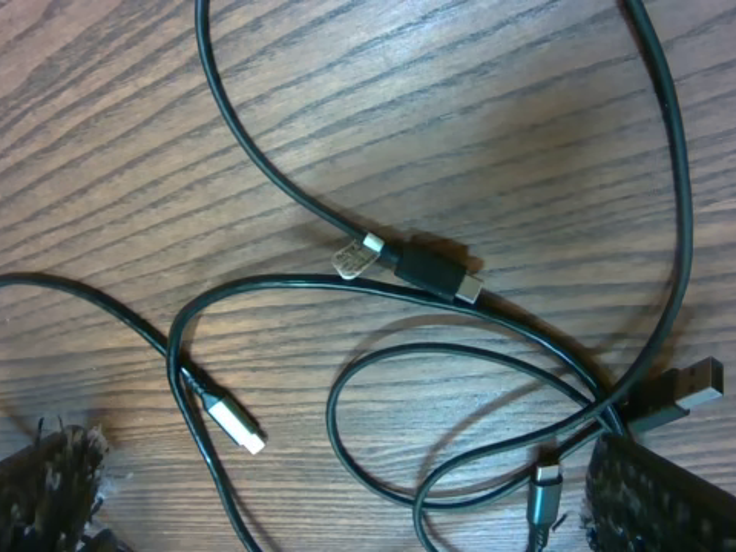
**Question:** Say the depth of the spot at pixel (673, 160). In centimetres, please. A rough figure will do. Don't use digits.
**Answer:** Fourteen centimetres

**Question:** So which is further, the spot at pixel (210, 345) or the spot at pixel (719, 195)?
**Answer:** The spot at pixel (210, 345)

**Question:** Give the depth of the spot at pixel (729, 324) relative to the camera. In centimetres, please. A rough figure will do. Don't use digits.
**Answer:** Fifteen centimetres

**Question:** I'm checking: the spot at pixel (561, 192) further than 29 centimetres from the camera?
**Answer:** No

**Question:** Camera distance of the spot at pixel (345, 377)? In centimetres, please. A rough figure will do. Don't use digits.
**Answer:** Nineteen centimetres

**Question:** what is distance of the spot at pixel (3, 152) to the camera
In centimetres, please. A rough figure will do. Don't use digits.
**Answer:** Nineteen centimetres

